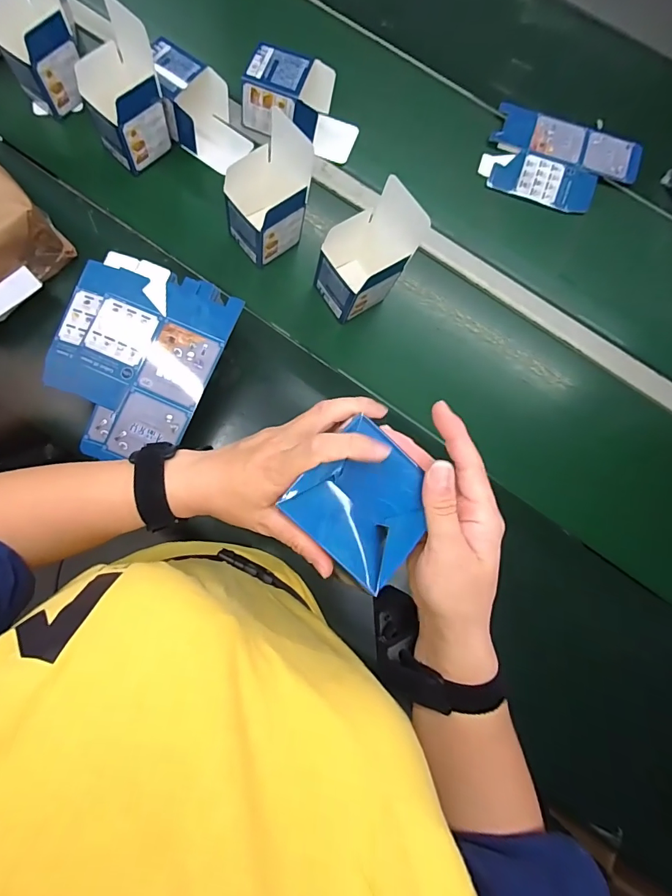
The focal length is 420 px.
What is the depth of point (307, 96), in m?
0.63
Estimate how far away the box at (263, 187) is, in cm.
59.5
